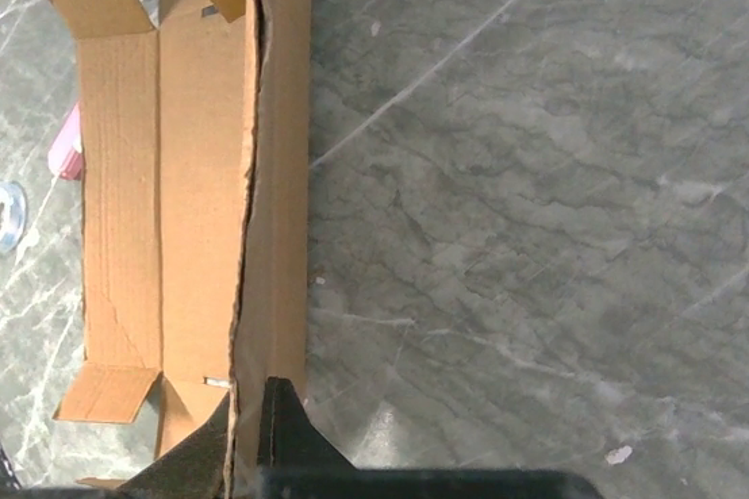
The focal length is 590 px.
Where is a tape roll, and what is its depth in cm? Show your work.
Location: (6, 204)
Endpoints: (3, 183), (3, 252)
Span in the image = 252 − 183 = 69 px
Actual span ≈ 5.0 cm
Depth = focal length × actual span ÷ span in the image = 590 × 5.0 ÷ 69 = 42.8 cm
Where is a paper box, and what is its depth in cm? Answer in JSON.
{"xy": [192, 70], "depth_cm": 28.4}
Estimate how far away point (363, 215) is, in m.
0.244
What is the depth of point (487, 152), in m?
0.214
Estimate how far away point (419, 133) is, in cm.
23.0
